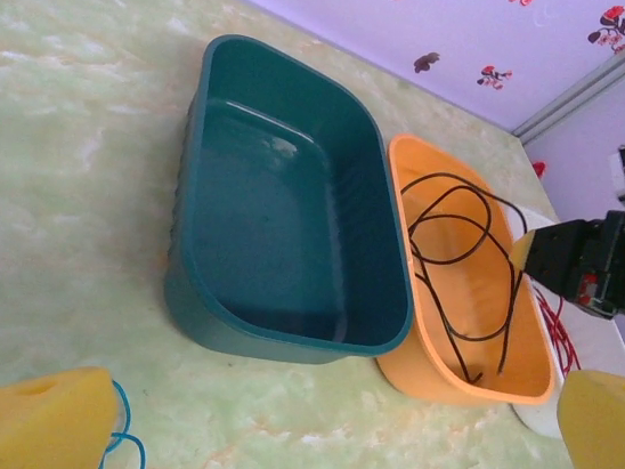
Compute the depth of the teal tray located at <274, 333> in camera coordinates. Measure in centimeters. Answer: 23.2 cm
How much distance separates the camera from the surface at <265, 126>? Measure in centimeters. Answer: 40.1 cm
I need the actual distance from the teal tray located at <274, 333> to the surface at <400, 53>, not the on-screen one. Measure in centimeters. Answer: 53.9 cm
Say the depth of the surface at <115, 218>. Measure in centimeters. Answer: 28.6 cm
